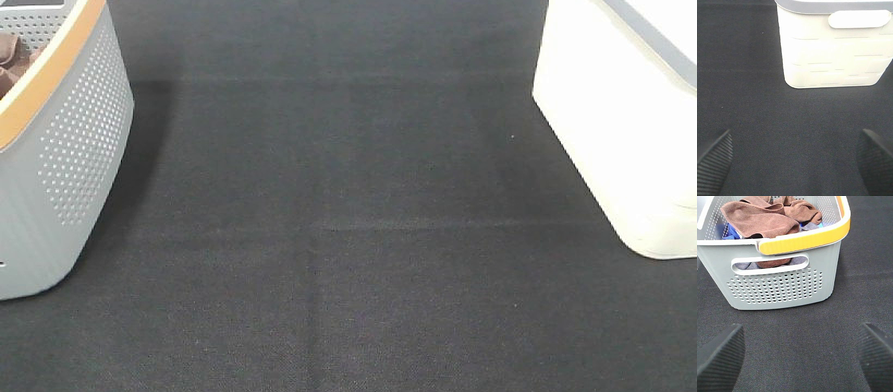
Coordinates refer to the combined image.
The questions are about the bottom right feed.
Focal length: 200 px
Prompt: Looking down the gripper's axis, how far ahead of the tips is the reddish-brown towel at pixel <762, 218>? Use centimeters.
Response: About 36.8 cm.

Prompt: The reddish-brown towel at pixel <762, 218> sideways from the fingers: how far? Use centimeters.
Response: 7.8 cm to the left.

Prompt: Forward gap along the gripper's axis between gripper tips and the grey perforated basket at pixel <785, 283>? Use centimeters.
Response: About 23.5 cm.

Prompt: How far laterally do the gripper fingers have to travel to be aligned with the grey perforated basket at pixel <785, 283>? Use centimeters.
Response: 2.3 cm to the left.

